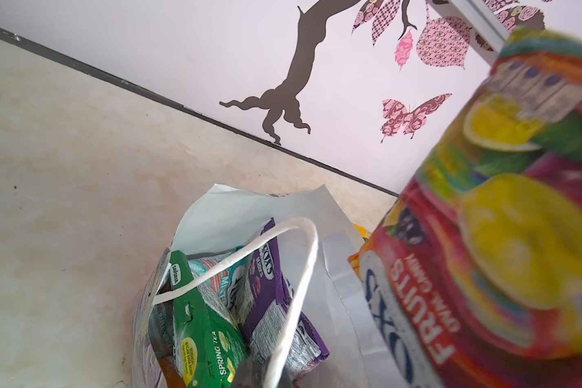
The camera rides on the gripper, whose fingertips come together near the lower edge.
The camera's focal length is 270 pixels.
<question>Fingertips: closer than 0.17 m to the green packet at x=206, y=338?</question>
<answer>yes</answer>
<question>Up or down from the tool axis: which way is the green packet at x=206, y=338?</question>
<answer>down</answer>
